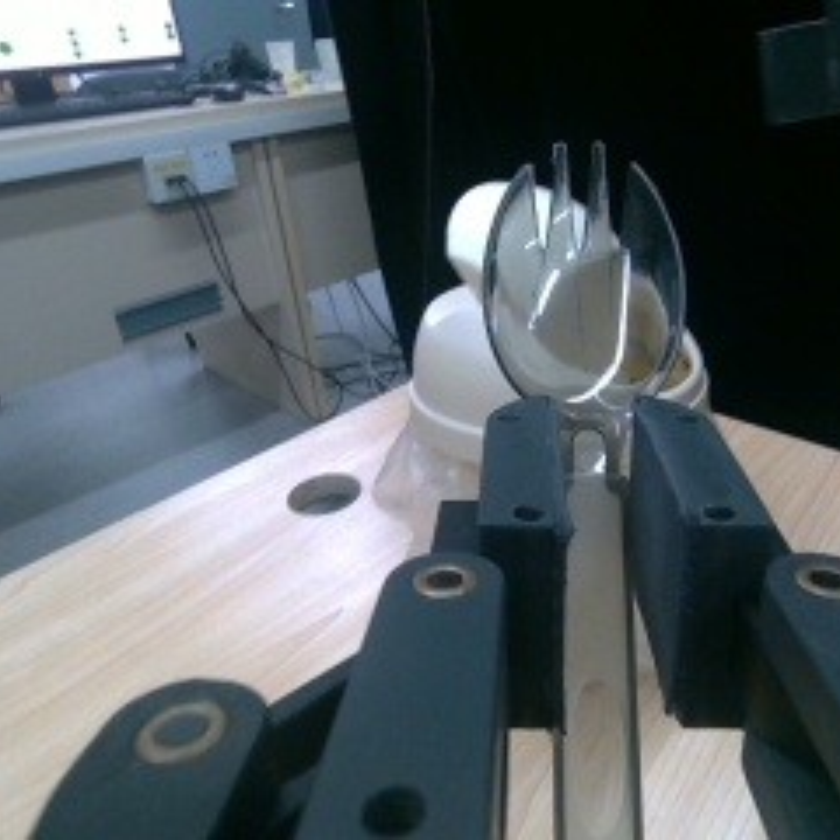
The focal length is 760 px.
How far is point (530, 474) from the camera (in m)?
0.087
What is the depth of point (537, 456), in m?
0.092
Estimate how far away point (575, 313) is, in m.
0.144
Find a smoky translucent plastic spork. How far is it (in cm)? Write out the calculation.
Position in the image: (582, 285)
Opposite edges: (491, 239), (676, 345)
Size in pixels = √((676 − 491)² + (345 − 239)²) = 213 px
Physical size ≈ 4.3 cm
Depth = focal length × physical size / size in pixels = 760 × 4.3 / 213 = 15.3 cm
